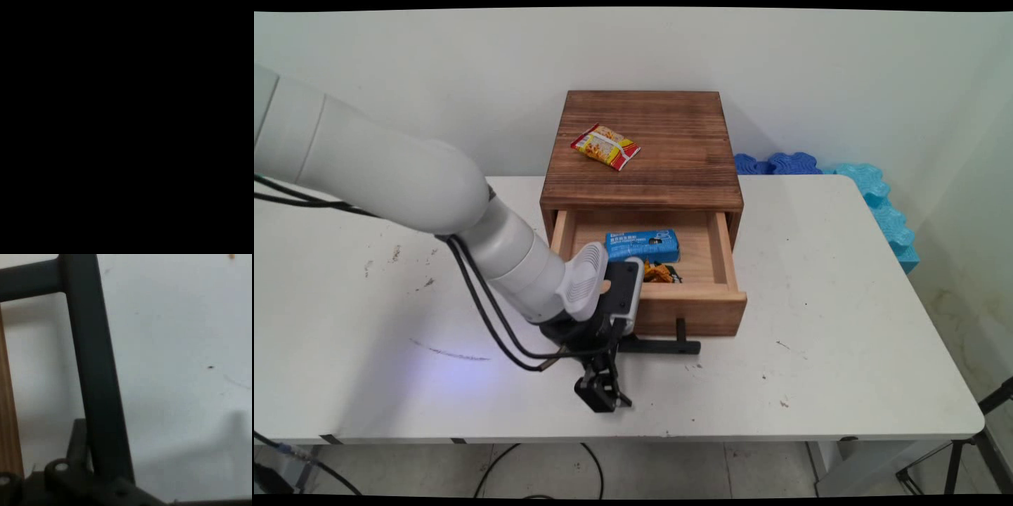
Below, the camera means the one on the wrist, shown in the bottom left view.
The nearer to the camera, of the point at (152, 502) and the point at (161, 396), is the point at (152, 502).
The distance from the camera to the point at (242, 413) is 23.7 cm.
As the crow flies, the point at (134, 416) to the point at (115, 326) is 5.0 cm.
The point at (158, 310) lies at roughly 24.5 cm from the camera.
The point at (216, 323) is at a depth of 24.2 cm.
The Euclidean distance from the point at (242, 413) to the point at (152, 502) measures 13.9 cm.
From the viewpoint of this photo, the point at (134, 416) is 24.1 cm away.
